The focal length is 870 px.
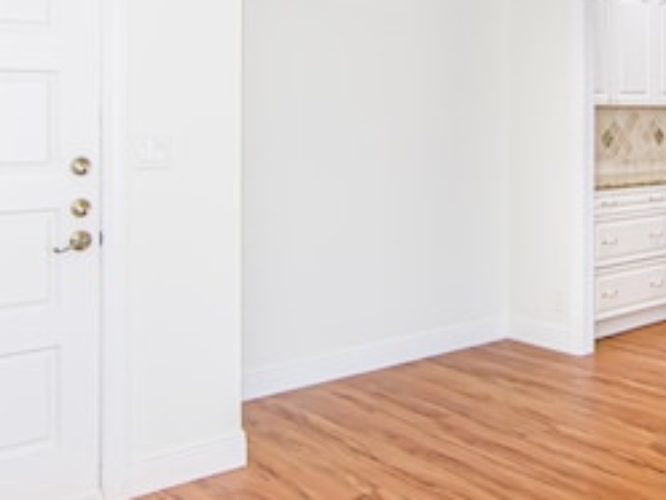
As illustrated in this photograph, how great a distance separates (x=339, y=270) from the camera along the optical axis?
482 cm

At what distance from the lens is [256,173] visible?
4.48m

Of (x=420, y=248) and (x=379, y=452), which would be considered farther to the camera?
(x=420, y=248)

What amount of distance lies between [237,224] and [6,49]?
1062mm

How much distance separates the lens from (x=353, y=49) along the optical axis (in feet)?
15.4

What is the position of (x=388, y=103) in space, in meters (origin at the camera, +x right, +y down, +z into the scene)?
(0.31, -0.82, 4.87)

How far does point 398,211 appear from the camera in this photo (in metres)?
5.00

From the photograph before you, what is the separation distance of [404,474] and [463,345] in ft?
6.05

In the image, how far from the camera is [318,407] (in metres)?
4.43

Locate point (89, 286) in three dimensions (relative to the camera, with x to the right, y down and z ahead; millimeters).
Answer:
(-841, 110, 3416)

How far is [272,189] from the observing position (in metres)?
4.54

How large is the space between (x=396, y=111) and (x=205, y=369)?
6.32 ft

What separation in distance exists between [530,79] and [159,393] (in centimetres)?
283

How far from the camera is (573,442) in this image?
3747mm

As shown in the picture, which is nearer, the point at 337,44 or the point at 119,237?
the point at 119,237

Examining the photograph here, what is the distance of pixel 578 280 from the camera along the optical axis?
4.98 metres

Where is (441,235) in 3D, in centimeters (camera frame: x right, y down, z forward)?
(65, -9, 519)

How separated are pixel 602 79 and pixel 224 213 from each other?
276cm

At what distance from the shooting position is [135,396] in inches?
139

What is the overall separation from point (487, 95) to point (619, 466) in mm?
2564
